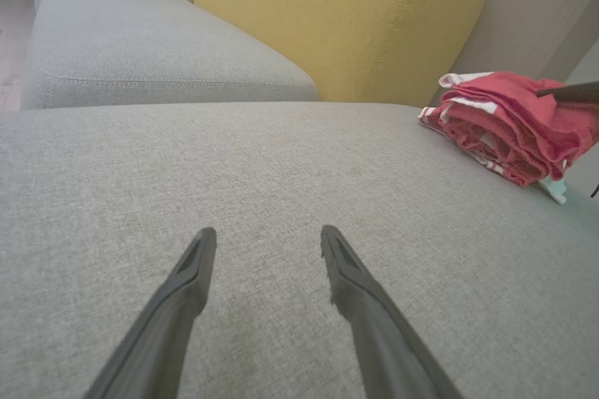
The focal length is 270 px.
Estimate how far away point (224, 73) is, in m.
0.495
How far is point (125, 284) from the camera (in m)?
0.111
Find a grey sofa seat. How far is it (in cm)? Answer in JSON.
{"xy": [122, 51], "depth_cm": 43.5}
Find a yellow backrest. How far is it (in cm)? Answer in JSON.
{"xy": [374, 47], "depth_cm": 55.7}
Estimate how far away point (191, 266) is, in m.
0.085
